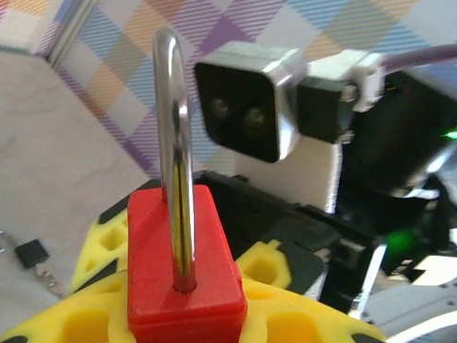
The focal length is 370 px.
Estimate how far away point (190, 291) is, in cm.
6.5
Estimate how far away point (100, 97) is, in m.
0.90
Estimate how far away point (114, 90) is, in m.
0.88
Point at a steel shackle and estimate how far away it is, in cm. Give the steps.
Position in the image: (168, 65)
Endpoints: (166, 28), (186, 291)
Span in the image = sqrt((186 - 166)**2 + (291 - 28)**2) = 264 px
True span ~ 4.6 cm
Distance from the camera = focal length * true span / span in the image = 370 * 4.6 / 264 = 6.4 cm
